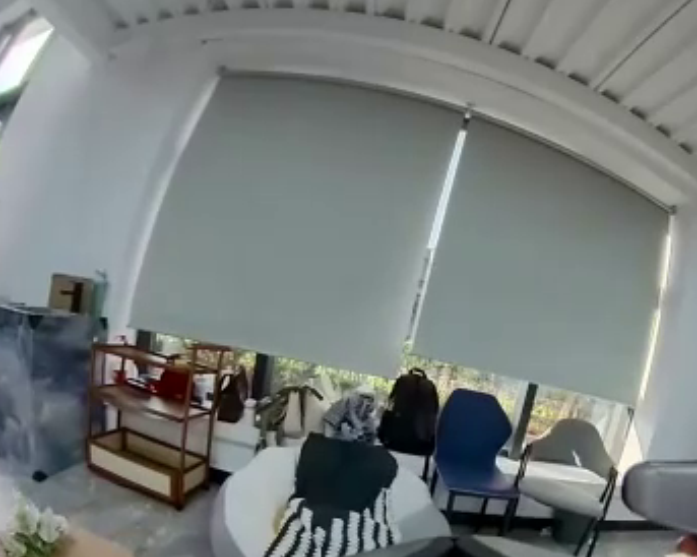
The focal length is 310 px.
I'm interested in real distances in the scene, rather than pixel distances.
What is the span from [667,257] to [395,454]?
2488 millimetres

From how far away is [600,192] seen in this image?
174.7 centimetres

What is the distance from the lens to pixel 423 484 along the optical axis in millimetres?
1172

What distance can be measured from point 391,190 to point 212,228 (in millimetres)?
1073

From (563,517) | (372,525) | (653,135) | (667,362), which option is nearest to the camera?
(372,525)

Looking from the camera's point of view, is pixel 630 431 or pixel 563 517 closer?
pixel 563 517

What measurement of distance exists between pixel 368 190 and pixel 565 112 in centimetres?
140.4

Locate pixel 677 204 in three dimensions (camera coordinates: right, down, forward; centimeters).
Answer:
(241.7, -83.3, 160.8)

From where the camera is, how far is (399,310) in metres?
1.741

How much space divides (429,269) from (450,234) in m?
0.243

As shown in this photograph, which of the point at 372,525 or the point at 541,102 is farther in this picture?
the point at 541,102

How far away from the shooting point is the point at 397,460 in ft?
4.322

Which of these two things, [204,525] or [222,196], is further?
[222,196]

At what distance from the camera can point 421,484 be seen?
46.21 inches

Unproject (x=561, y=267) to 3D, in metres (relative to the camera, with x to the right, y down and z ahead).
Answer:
(1.300, -0.148, 1.660)

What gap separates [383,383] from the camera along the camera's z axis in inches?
72.56

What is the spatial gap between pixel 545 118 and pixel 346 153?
1265 millimetres

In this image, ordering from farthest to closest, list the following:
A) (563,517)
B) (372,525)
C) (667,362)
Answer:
1. (667,362)
2. (563,517)
3. (372,525)

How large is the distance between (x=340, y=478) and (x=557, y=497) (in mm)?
1067

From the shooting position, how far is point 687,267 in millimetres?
1419

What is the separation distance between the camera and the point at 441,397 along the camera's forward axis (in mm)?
1710

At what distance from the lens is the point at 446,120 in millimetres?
1947

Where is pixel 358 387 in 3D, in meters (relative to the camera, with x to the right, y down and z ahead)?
(0.043, 0.686, 1.911)
